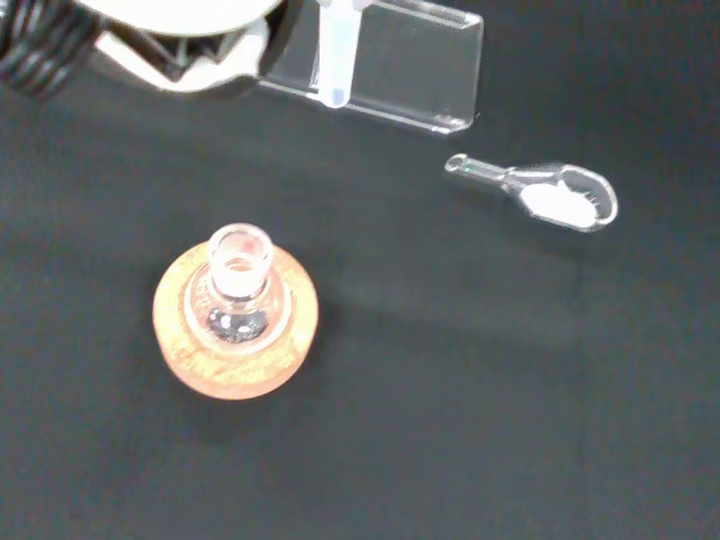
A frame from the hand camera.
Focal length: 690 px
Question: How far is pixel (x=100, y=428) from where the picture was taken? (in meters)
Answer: About 0.327 meters

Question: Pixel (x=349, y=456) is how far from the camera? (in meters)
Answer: About 0.344 meters

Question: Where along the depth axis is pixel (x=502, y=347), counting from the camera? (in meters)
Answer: About 0.385 meters

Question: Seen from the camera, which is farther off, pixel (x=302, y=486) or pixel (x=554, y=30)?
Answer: Pixel (x=554, y=30)

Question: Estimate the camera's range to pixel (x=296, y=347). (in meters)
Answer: About 0.332 meters

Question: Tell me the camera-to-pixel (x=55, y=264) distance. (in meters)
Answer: About 0.354 meters

